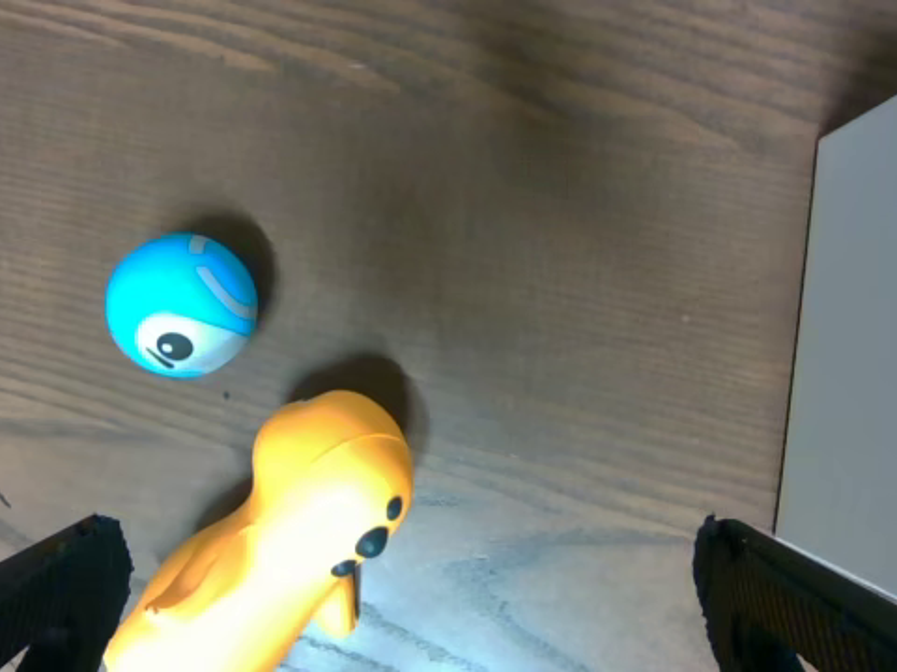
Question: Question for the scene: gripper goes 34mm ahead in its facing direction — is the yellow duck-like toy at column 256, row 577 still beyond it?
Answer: yes

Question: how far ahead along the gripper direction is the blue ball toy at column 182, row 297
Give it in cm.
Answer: approx. 14cm

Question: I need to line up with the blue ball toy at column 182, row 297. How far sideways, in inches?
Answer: left by 3in

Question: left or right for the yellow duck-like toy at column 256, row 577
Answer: left

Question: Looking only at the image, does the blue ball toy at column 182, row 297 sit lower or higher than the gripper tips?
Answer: higher

